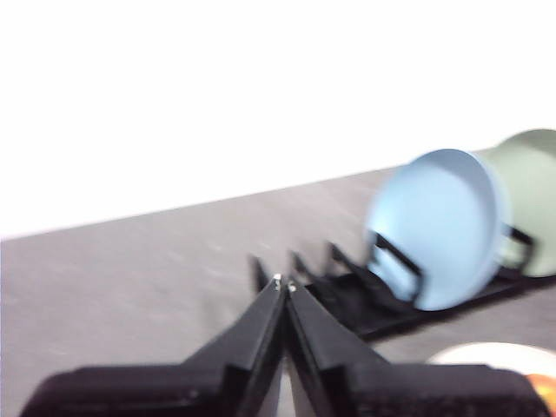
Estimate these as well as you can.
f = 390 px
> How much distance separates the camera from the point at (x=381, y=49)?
82.6 centimeters.
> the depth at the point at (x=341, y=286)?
51.1 centimeters.
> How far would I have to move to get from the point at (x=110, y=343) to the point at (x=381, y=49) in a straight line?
73.2 centimeters.
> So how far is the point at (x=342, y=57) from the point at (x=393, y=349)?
59.2 centimeters.
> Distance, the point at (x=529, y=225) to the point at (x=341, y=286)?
26.6 centimeters.
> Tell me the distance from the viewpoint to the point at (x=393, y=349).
43.9 centimeters.
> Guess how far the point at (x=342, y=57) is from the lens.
80.6 centimeters.
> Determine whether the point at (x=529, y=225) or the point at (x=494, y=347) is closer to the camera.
The point at (x=494, y=347).
